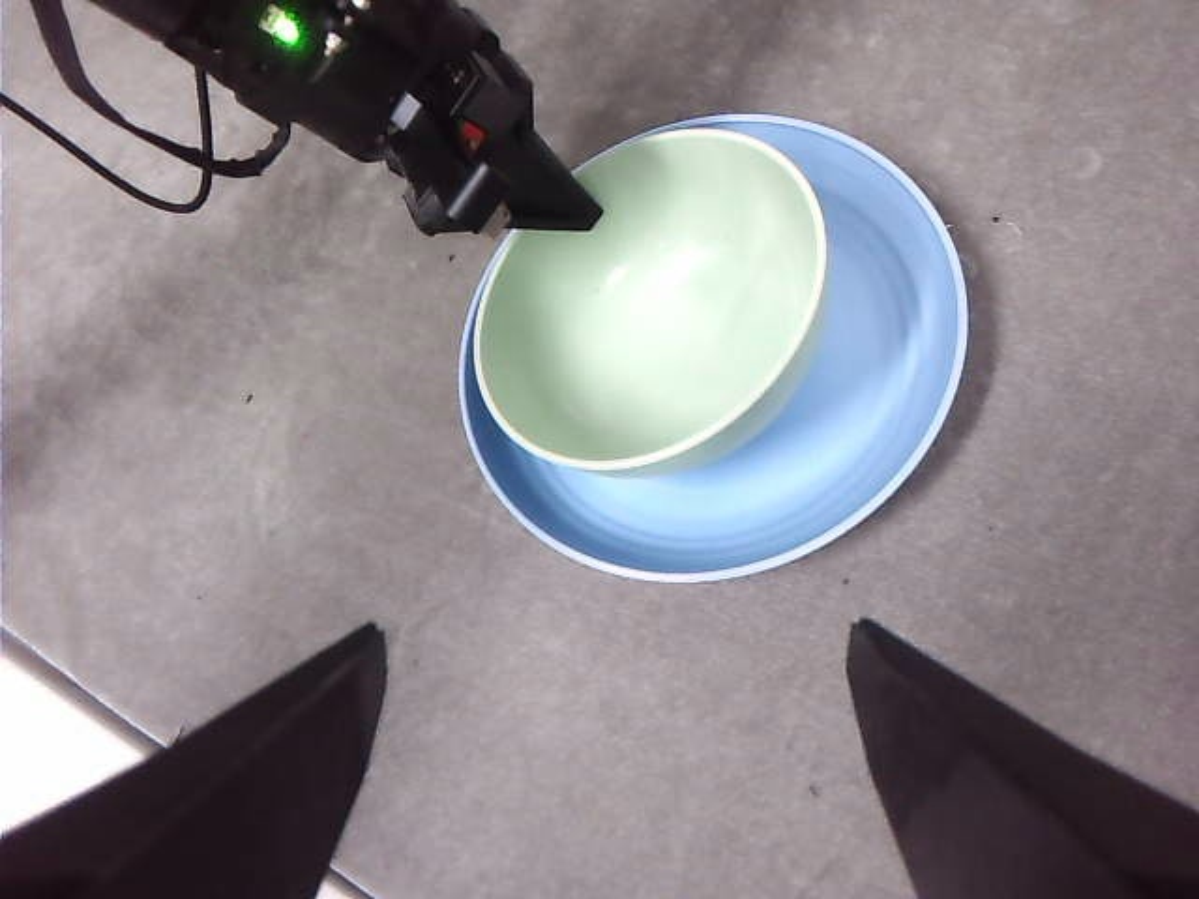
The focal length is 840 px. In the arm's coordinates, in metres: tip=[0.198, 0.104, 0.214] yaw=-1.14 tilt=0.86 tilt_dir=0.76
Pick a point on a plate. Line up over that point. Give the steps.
Plate: pixel (860, 431)
Going straight down, the gripper lands at: (810, 760)
Offset right in the image ≈ 0.031 m
Offset up in the image ≈ 0.115 m
Image right, in the arm's axes = (cos(yaw), sin(yaw)) = (cos(-1.14), sin(-1.14)) = (0.418, -0.909)
Image up, in the arm's axes = (-sin(yaw), cos(yaw)) = (0.909, 0.418)
Move = offset right × image right + offset up × image up = 0.031 × (0.418, -0.909) + 0.115 × (0.909, 0.418) = (0.117, 0.020) m
Goal = tip + move = (0.198, 0.104) + (0.117, 0.020) = (0.315, 0.124) m
Distance to move = √(0.117² + 0.020²) = 0.119 m
Lined up to begin with (within 0.02 m)? 0.119 ≥ 0.02, so no
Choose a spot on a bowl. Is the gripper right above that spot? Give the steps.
Bowl: pixel (647, 300)
Going straight down, the gripper lands at: (810, 760)
Offset right in the image ≈ -0.048 m
Offset up in the image ≈ 0.181 m
Image right, in the arm's axes = (cos(yaw), sin(yaw)) = (cos(-1.14), sin(-1.14)) = (0.418, -0.909)
Image up, in the arm's axes = (-sin(yaw), cos(yaw)) = (0.909, 0.418)
Move = offset right × image right + offset up × image up = -0.048 × (0.418, -0.909) + 0.181 × (0.909, 0.418) = (0.144, 0.119) m
Goal = tip + move = (0.198, 0.104) + (0.144, 0.119) = (0.342, 0.223) m
Distance to move = √(0.144² + 0.119²) = 0.187 m
Lined up (within 0.02 m)? 0.187 ≥ 0.02, so no
